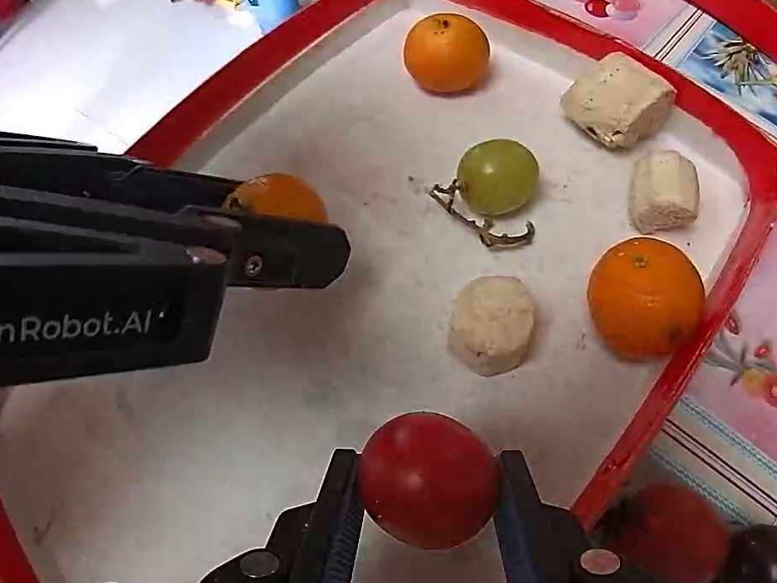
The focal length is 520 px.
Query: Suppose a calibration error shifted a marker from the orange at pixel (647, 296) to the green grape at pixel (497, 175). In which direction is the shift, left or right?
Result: left
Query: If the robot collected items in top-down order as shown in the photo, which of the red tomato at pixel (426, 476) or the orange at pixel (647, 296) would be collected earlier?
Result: the orange
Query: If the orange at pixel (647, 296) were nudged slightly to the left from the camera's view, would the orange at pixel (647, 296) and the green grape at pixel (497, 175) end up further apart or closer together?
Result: closer together
